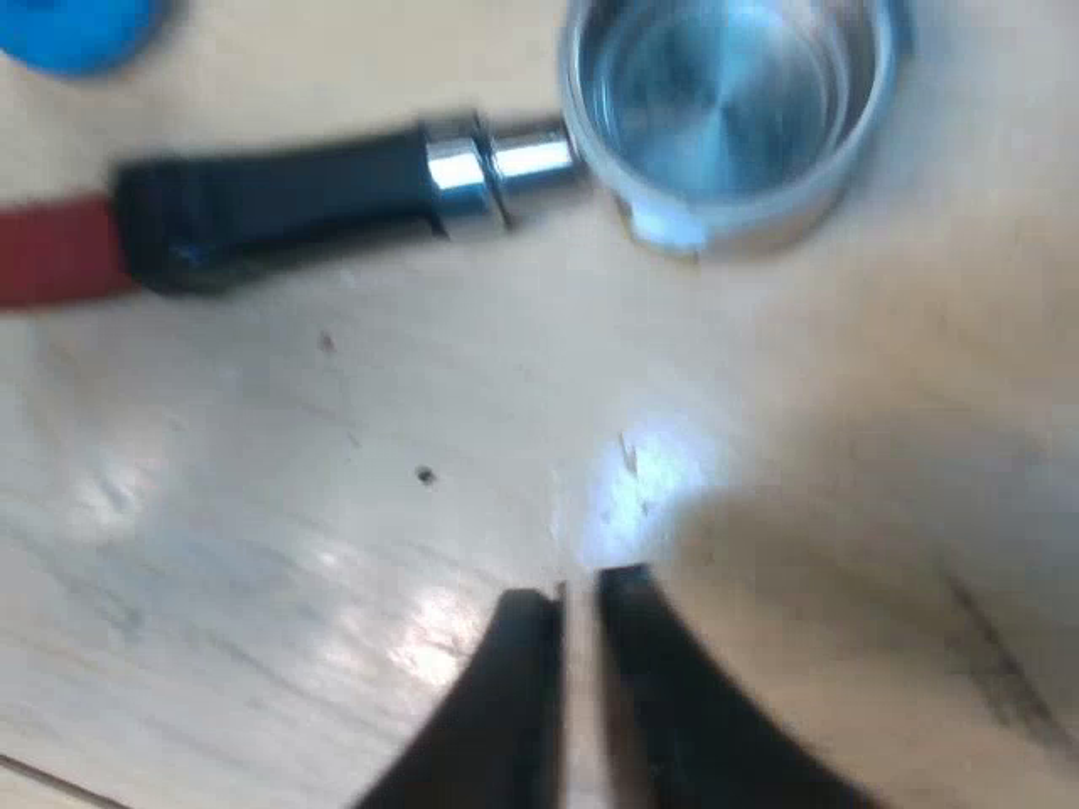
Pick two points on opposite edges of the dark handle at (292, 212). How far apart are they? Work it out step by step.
Real size ≈ 6.9 cm
Edges: (121, 233), (434, 195)
Size in the image = √((434 - 121)² + (233 - 195)²) = 315 px
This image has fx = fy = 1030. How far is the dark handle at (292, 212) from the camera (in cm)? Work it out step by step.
Distance from the camera = focal length · real size / size in the image = 1030 · 6.9 / 315 = 22.6 cm
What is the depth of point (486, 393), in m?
0.24
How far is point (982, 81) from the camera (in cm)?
21.7
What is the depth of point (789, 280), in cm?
22.5
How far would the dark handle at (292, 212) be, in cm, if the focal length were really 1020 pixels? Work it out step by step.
Distance from the camera = focal length · real size / size in the image = 1020 · 6.9 / 315 = 22.3 cm
